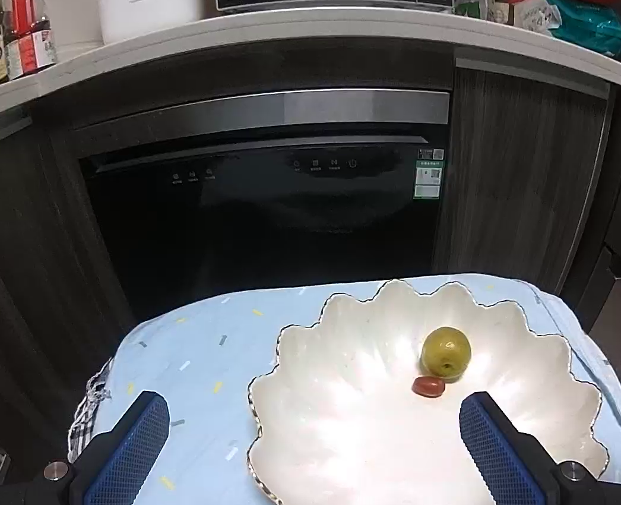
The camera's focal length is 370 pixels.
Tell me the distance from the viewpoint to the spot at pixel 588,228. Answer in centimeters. Approximately 58.0 cm.
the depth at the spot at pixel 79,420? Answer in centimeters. Approximately 29.4 cm.
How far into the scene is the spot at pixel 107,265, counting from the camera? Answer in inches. Approximately 24.2 in.
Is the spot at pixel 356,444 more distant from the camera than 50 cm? No.
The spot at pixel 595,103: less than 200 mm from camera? No.
